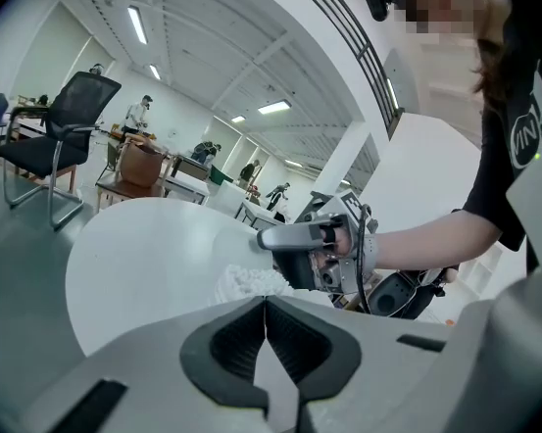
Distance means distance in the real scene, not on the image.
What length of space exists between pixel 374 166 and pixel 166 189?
3636 mm

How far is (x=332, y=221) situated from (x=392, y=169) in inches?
120.08

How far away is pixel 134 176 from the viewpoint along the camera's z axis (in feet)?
2.235

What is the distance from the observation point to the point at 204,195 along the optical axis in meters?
1.283

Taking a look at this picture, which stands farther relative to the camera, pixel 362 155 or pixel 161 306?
pixel 362 155

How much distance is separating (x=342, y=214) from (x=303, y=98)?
129.40 inches

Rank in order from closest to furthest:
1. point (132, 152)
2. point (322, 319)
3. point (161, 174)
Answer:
point (322, 319), point (132, 152), point (161, 174)

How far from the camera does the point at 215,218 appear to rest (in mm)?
418

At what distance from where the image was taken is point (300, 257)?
20.7 cm

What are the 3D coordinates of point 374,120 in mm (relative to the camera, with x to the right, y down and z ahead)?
(1679, -1546, 1902)

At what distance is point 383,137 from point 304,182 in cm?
302.2

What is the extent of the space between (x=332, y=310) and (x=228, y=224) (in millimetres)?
404

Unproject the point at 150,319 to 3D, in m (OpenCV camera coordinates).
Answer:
(-0.113, 0.098, 0.096)

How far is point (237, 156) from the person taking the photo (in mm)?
4993

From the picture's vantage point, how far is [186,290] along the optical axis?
157 mm

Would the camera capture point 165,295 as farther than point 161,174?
No

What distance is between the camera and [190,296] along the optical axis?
15.2 centimetres

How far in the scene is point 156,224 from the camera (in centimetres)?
22.6

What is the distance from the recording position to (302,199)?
16.145 feet

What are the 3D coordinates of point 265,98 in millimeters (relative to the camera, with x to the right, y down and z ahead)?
(-111, -2895, 3096)

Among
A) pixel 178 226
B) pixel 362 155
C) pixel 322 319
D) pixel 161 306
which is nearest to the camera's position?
pixel 322 319

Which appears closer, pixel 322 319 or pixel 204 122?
pixel 322 319

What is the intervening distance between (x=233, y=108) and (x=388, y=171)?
4888mm
